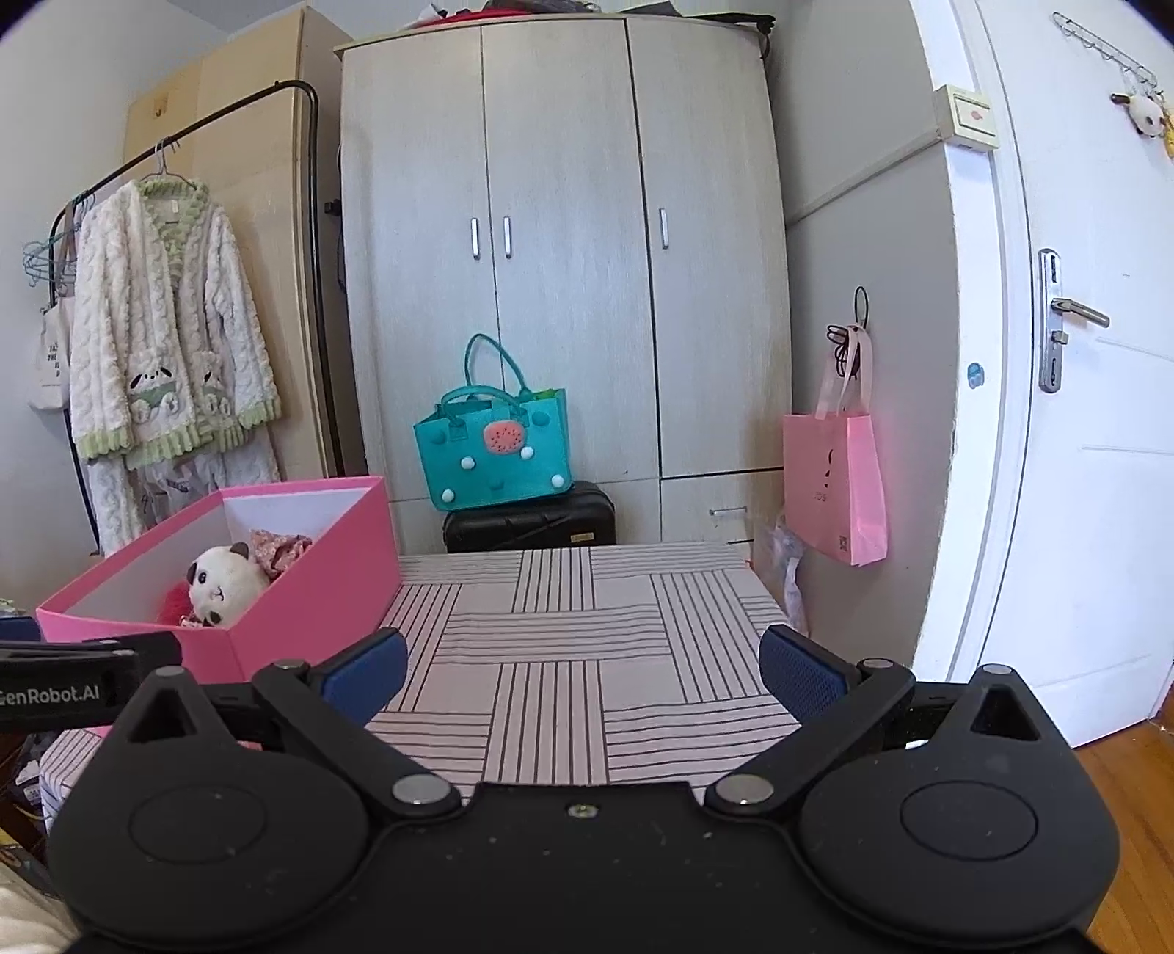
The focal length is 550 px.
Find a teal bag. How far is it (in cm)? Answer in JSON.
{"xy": [486, 448], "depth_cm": 107.2}
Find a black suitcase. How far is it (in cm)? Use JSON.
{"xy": [577, 518], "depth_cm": 111.1}
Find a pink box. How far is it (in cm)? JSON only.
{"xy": [340, 588], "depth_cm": 37.5}
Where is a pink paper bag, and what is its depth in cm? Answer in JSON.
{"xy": [833, 508], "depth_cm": 93.2}
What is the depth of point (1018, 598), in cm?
70.9
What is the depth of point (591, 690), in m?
0.36
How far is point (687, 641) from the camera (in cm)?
41.0
